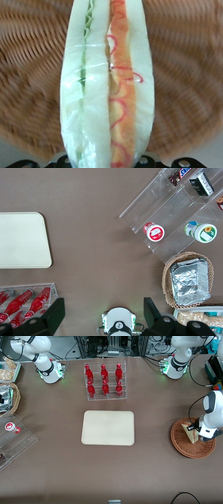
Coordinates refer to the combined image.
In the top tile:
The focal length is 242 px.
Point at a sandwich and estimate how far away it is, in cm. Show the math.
Location: (107, 91)
Opposite edges: (60, 93), (154, 93)
Apparent size = 154 - 60 = 94 px
Physical size ≈ 4.6 cm
Depth = focal length * physical size / apparent size = 242 * 4.6 / 94 = 11.8 cm
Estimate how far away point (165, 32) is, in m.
0.23
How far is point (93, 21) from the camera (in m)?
0.14
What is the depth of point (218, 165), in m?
0.29
